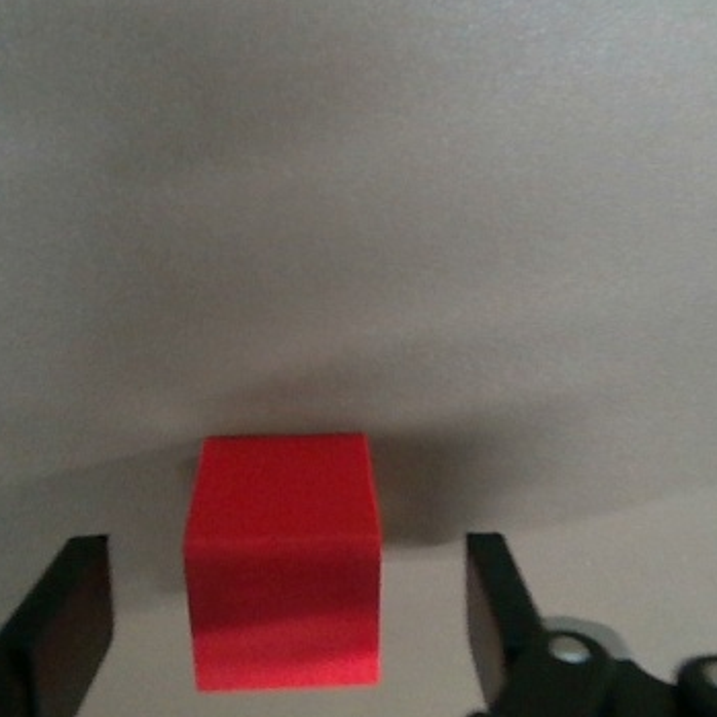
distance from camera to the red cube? 14 cm
